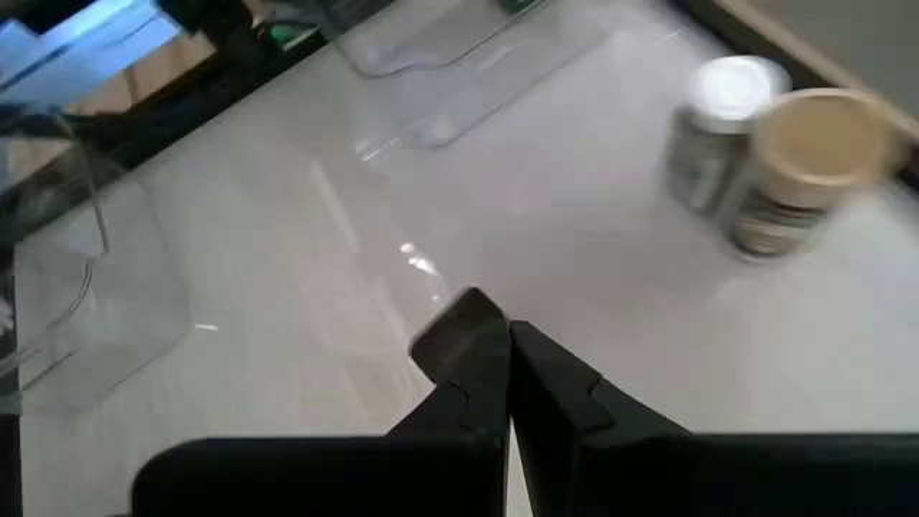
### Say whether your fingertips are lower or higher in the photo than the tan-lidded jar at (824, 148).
Lower

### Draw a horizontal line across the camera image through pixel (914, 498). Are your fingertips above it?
Yes

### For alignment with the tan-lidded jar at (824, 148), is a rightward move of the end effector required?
Yes

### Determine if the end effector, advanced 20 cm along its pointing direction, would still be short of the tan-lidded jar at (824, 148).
No

